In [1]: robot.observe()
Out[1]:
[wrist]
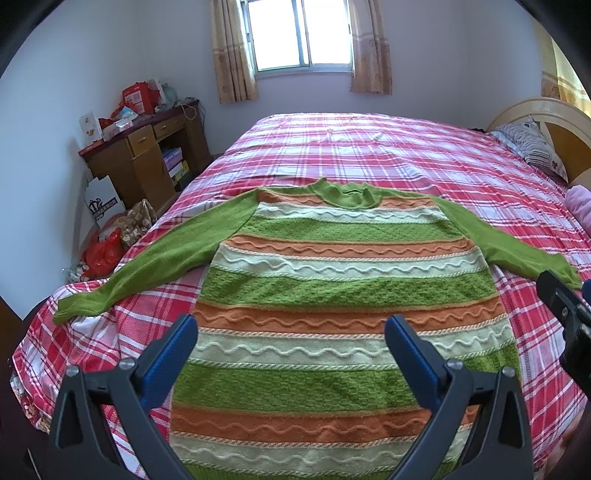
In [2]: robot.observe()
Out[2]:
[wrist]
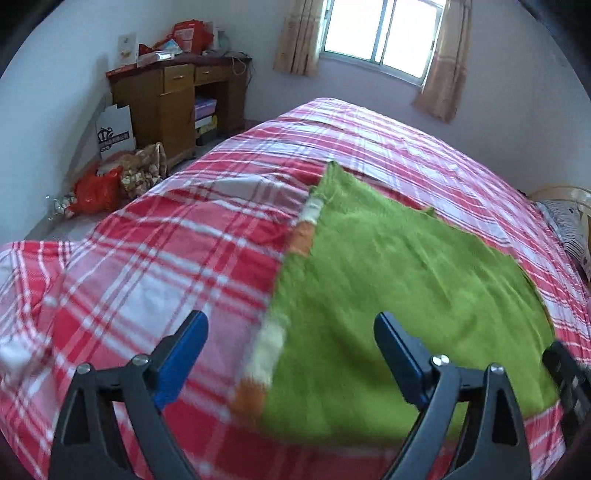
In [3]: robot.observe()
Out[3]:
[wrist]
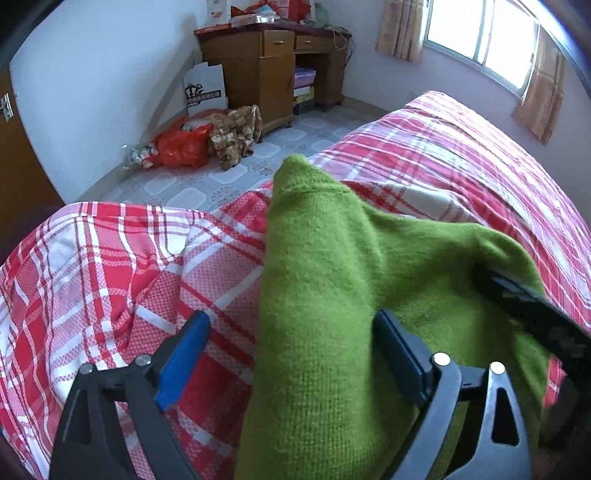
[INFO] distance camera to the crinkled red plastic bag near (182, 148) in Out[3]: 41.1 in
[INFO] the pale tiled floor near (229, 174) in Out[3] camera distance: 42.5 in
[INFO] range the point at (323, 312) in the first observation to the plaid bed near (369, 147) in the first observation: 22.5 in
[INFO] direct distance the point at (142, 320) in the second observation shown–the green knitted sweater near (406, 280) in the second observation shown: 7.9 in
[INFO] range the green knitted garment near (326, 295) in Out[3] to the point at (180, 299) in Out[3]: 3.4 in
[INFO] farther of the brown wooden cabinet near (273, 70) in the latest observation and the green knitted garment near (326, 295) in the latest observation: the brown wooden cabinet
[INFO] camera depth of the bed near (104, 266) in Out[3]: 5.3 in
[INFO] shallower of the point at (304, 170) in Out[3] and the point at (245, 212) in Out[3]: the point at (304, 170) in Out[3]
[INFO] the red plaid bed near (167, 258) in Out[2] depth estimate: 6.3 in
